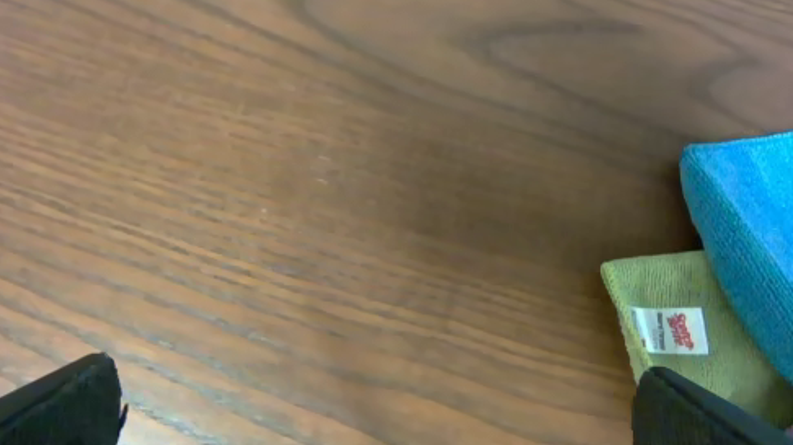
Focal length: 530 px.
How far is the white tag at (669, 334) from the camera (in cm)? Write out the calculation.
Actual size ≈ 2.0 cm
Opposite edges: (669, 308), (669, 352)
Size in the image = 352 - 308 = 44 px
Depth = focal length · actual size / size in the image = 530 · 2.0 / 44 = 24.1 cm
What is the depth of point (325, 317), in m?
0.253
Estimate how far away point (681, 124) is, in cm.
29.7
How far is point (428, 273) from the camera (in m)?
0.262
